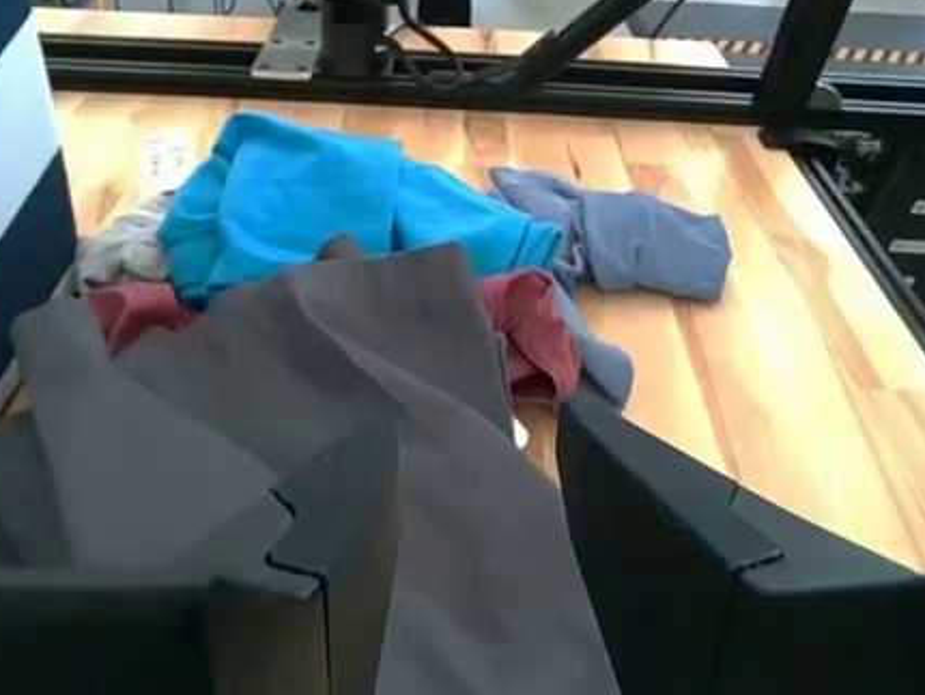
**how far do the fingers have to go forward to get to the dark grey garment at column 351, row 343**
approx. 154 millimeters

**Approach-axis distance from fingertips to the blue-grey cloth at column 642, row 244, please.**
approx. 321 millimeters

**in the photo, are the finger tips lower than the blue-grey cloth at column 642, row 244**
yes

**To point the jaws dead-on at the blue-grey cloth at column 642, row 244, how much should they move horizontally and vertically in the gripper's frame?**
125 millimeters to the right, then 50 millimeters down

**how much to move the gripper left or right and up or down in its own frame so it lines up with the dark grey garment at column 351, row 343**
37 millimeters to the left, then 48 millimeters down

